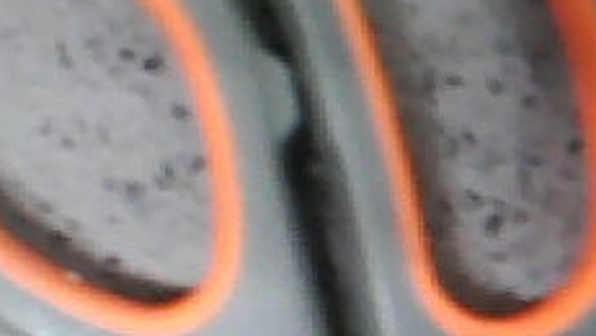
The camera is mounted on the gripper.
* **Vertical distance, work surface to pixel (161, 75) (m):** 0.00
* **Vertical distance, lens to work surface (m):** 0.13
